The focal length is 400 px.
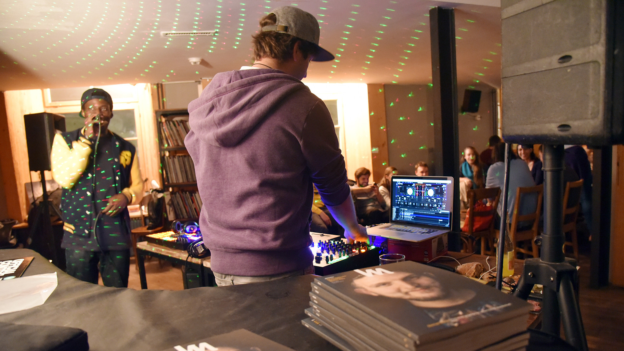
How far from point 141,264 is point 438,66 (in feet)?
8.14

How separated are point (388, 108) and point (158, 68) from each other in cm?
407

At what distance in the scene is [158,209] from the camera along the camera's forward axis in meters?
4.68

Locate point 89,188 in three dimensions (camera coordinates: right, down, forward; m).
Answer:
(-1.15, 0.07, 2.06)

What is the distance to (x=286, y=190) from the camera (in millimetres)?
1053

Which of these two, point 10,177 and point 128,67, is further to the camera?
point 10,177

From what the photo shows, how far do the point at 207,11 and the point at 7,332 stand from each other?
8.86 feet

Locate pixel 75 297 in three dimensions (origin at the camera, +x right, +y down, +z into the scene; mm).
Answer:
(-537, 277, 899)

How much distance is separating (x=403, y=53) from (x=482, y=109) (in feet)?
15.2

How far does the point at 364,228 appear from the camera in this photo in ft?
4.66

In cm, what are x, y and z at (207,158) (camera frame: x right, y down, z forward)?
(-29, -5, 110)

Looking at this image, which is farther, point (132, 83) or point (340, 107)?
point (340, 107)

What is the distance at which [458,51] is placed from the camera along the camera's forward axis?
4.58m

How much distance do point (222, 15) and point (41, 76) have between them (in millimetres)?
2928

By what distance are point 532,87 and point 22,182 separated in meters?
6.44

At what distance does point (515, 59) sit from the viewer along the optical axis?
2.75 feet

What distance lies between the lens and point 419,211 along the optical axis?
214cm

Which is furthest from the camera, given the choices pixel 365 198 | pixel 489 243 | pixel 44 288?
pixel 365 198

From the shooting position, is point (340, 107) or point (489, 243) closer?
point (489, 243)

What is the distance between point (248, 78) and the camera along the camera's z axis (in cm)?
104

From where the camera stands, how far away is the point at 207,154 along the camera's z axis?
3.60 ft

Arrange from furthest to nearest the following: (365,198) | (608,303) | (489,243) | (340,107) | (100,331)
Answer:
1. (340,107)
2. (365,198)
3. (489,243)
4. (608,303)
5. (100,331)

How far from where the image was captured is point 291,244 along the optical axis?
1076 mm
